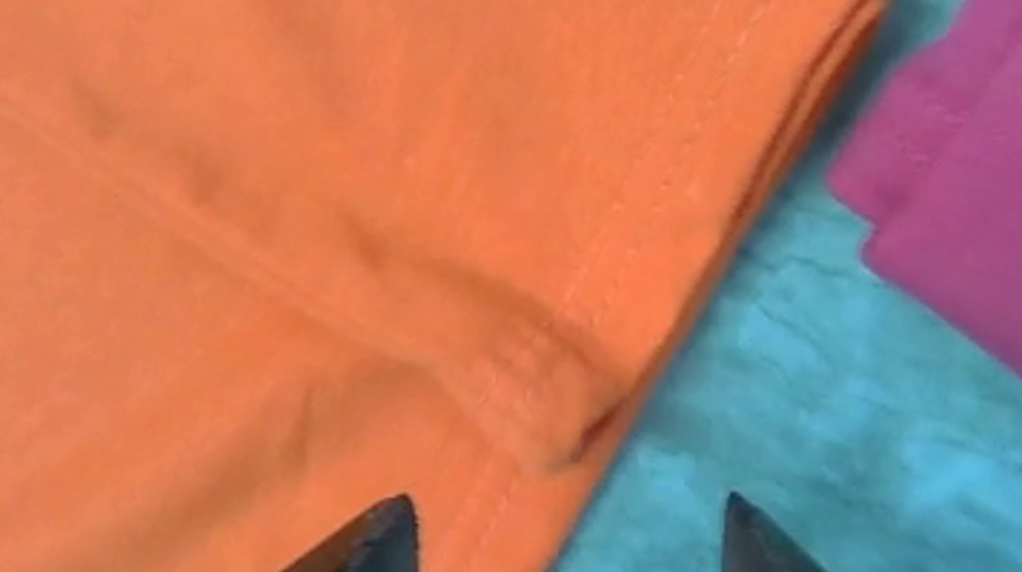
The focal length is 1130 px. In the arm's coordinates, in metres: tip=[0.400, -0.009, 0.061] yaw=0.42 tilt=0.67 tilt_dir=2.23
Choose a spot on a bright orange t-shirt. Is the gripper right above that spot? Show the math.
Bright orange t-shirt: at (227, 124)
Going straight down, the gripper lands at: (625, 435)
Error right in the image ≈ -0.069 m
Error up in the image ≈ 0.052 m
Image right, in the arm's axes = (cos(yaw), sin(yaw)) = (cos(0.42), sin(0.42)) = (0.913, 0.408)
Image up, in the arm's axes = (-sin(yaw), cos(yaw)) = (-0.408, 0.913)
Move = error right × image right + error up × image up = -0.069 × (0.913, 0.408) + 0.052 × (-0.408, 0.913) = (-0.084, 0.019) m
Goal = tip + move = (0.400, -0.009) + (-0.084, 0.019) = (0.316, 0.010) m
Length of the move = √((-0.084)² + 0.019²) = 0.086 m
Lined up (within 0.02 m)? 0.086 ≥ 0.02, so no
